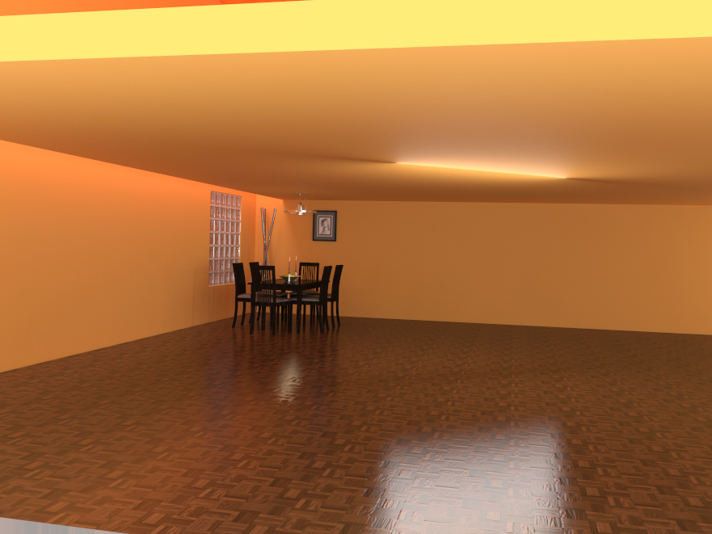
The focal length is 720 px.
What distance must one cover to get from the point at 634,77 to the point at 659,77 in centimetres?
9

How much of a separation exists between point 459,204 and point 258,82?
7.56 meters

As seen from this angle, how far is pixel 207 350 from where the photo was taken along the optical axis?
697 cm

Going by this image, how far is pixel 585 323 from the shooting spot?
389 inches

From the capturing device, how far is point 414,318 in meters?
10.4

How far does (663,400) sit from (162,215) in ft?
17.8

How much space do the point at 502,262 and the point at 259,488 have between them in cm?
750

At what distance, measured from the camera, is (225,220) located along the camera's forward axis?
983 centimetres

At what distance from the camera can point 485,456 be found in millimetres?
3680

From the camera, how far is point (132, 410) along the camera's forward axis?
444 cm

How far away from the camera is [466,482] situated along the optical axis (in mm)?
3266

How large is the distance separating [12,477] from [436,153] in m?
3.22

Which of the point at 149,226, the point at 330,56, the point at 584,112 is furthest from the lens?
the point at 149,226

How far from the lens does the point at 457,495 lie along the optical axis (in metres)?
3.09

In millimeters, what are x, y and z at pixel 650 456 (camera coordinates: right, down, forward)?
(1546, 994, 3784)

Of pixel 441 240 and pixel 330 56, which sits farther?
pixel 441 240

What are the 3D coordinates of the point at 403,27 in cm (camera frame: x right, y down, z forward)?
(15, -78, 233)

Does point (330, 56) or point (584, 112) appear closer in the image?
point (330, 56)

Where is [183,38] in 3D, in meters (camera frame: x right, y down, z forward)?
(-0.60, -0.80, 2.50)

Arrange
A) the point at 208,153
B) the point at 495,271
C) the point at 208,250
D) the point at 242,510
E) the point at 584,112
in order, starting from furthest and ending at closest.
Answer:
the point at 495,271 → the point at 208,250 → the point at 208,153 → the point at 584,112 → the point at 242,510

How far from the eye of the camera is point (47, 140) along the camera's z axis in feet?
15.9

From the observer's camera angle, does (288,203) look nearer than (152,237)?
No

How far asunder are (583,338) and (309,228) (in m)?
4.24
